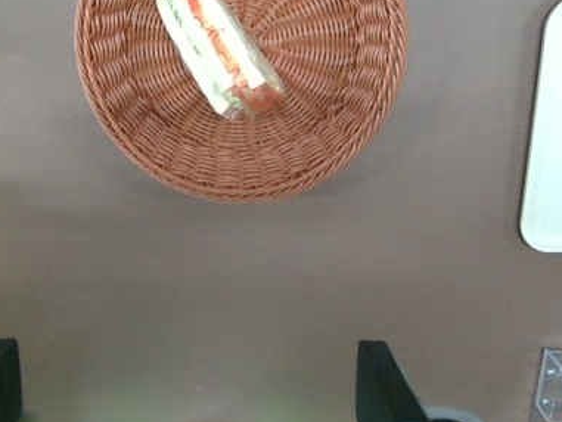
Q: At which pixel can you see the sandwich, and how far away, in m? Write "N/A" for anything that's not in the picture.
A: (219, 46), 0.461 m
